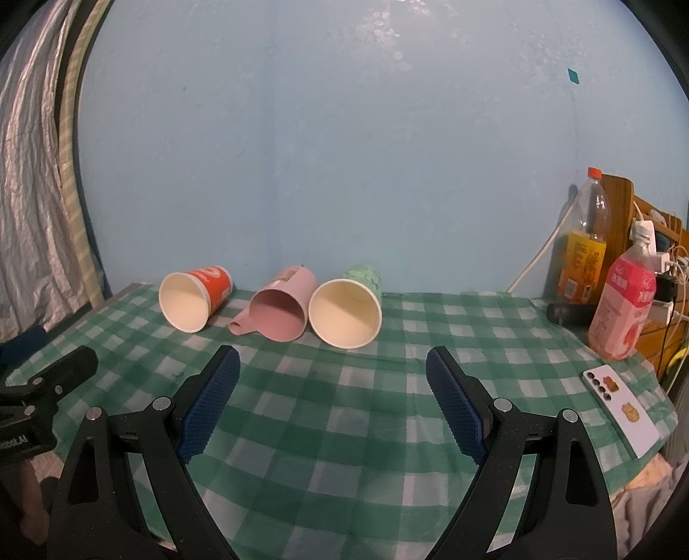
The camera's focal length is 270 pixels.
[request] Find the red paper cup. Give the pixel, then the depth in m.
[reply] (194, 300), 0.394 metres
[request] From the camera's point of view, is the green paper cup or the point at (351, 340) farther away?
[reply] the green paper cup
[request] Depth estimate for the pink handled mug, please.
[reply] ~0.358 metres
